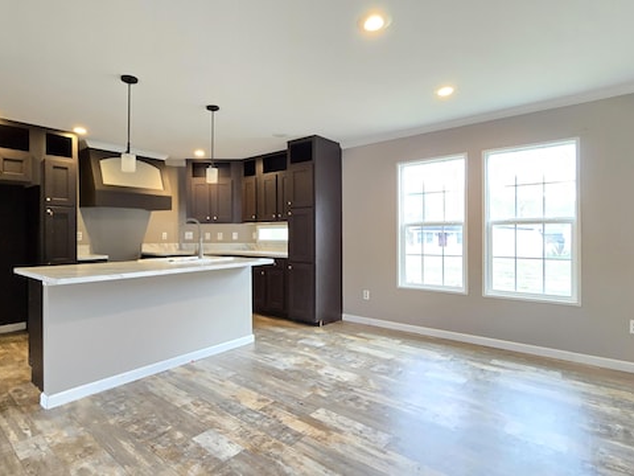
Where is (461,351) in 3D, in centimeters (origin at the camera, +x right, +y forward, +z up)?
(144, 393, -114)

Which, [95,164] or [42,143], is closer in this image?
[42,143]

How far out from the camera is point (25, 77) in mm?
2725

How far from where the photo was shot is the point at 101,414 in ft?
7.75

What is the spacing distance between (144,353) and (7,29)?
2.46 m

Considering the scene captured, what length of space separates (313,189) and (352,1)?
2824 mm

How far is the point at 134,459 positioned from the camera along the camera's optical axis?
1913 millimetres

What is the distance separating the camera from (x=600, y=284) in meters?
3.59

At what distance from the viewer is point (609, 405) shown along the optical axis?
2.79 metres

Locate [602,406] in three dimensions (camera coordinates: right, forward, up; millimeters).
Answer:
(1935, 2760, -1150)

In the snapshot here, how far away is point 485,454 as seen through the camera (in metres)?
2.13

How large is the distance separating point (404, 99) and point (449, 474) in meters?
2.93

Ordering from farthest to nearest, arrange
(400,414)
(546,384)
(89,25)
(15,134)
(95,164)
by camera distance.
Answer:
(95,164)
(15,134)
(546,384)
(400,414)
(89,25)

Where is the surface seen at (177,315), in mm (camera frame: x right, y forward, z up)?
(-1284, 3335, -708)

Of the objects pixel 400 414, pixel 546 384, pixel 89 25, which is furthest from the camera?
pixel 546 384

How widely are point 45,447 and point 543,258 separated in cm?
430

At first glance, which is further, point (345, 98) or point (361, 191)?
point (361, 191)

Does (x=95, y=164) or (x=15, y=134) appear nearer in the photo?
(x=15, y=134)

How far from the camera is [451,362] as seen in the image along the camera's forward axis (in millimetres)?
3558

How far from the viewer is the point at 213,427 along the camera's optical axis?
2271 mm

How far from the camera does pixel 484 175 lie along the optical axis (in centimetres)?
414

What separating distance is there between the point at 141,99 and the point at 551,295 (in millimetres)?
4288

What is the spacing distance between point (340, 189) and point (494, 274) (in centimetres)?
212
